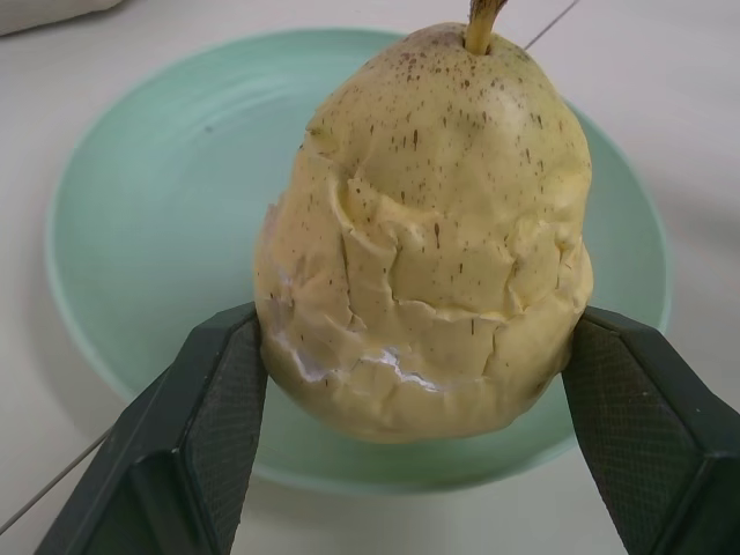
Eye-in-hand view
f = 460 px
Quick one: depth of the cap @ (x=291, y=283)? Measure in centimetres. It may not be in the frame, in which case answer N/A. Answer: N/A
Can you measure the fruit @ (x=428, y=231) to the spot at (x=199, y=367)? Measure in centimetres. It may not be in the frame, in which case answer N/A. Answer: 4.1
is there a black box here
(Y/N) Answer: N
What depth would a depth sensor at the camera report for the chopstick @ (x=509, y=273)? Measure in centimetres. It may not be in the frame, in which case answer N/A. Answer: N/A
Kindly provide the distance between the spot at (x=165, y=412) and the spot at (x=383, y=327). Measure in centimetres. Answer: 3.4
